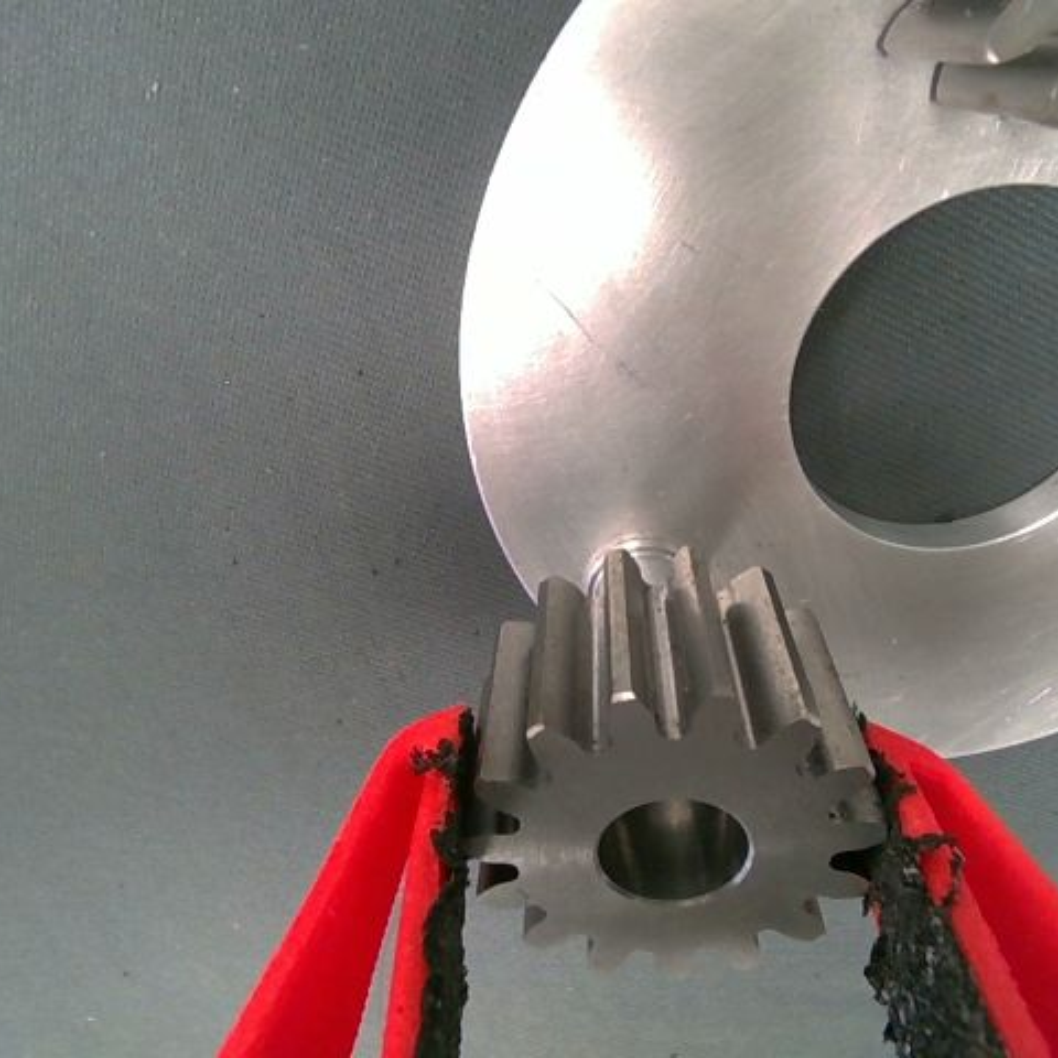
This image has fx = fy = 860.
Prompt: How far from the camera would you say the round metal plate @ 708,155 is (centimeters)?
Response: The depth is 10.2 centimeters.

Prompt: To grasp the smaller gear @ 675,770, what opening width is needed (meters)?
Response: About 0.037 meters.

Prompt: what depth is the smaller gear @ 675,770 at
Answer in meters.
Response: Looks like 0.079 meters.

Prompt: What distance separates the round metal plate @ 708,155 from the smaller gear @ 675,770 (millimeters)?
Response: 71 millimeters

